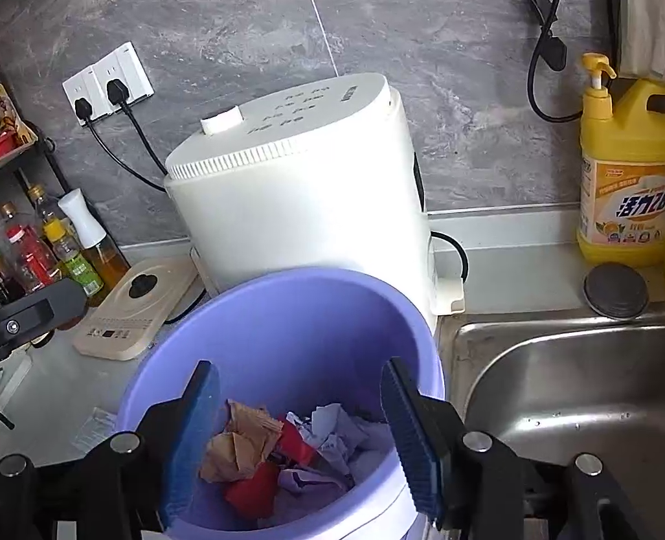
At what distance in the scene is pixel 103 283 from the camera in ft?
2.189

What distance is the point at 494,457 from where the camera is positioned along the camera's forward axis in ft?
0.233

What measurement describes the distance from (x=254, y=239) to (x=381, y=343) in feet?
0.391

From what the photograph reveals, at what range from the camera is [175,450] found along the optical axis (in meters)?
0.076

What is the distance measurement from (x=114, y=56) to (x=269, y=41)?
0.241m

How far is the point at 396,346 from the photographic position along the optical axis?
244 millimetres

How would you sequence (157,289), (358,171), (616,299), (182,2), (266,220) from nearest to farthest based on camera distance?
1. (358,171)
2. (266,220)
3. (616,299)
4. (182,2)
5. (157,289)

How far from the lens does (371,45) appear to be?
1.283 feet

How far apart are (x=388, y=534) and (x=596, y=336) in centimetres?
29.2

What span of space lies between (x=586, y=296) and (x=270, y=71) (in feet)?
1.474

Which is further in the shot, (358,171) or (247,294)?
(247,294)

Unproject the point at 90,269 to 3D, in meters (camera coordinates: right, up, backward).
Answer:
(-0.448, -0.001, -0.642)

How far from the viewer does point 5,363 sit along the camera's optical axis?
549 millimetres

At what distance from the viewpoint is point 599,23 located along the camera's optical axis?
0.950 ft

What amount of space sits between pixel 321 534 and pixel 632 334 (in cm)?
38.6

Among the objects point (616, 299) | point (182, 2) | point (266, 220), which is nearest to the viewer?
point (266, 220)

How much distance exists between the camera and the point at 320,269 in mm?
276

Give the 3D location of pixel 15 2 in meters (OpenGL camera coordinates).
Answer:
(-0.530, 0.464, -0.396)

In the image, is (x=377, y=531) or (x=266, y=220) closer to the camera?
(x=377, y=531)

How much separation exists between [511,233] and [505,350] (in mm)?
176

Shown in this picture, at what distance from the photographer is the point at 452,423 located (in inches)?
3.42

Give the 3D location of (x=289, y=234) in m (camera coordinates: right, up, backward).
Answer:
(-0.030, 0.025, -0.283)

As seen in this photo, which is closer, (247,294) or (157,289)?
(247,294)
